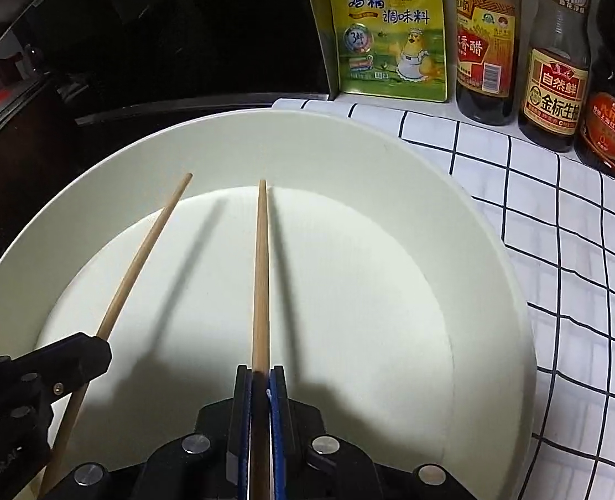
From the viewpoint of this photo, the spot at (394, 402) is 13 cm away.
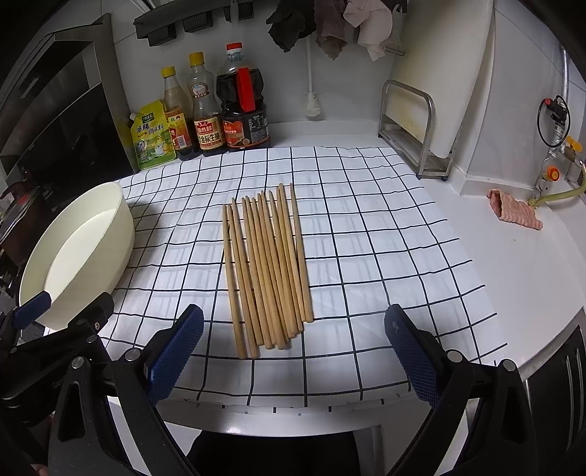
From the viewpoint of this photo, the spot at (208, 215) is 33 cm away.
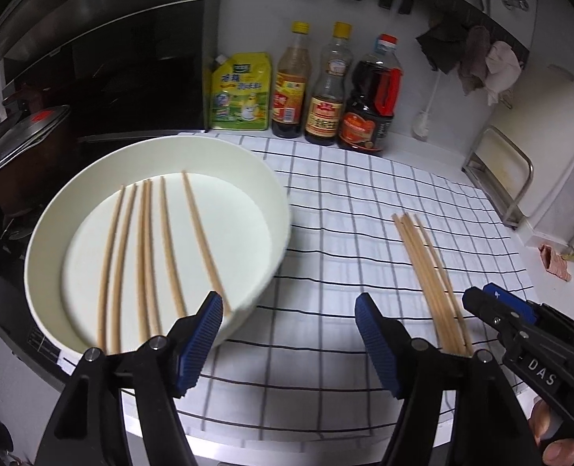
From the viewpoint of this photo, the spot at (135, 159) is 28 cm away.
